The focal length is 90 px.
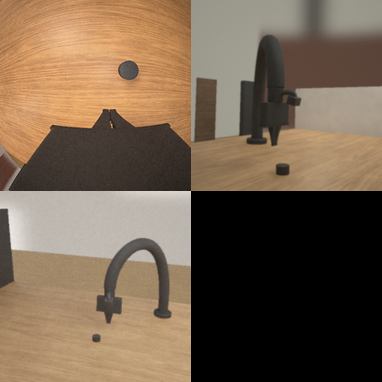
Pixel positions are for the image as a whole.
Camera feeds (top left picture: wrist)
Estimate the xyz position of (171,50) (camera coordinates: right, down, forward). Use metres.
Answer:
(0.175, -0.106, 0.132)

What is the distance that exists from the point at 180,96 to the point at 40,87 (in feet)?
1.16

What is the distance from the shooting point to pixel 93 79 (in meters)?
0.17

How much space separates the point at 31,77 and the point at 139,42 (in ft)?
0.84

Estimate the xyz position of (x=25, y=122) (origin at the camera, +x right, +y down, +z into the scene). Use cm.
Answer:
(-23.0, 8.5, 21.9)

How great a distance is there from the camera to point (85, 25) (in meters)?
0.14

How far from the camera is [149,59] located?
0.15 meters

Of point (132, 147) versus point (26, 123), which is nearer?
point (132, 147)

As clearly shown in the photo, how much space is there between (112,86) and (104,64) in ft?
0.15

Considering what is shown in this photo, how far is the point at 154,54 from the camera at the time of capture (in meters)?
0.14

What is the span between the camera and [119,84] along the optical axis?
167 mm

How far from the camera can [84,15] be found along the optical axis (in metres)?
0.13

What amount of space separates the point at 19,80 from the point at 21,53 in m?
0.07

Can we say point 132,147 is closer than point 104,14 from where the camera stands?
Yes

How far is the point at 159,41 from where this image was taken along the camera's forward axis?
132 millimetres

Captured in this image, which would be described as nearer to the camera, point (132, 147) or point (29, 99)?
point (132, 147)

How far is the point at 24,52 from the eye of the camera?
0.532ft
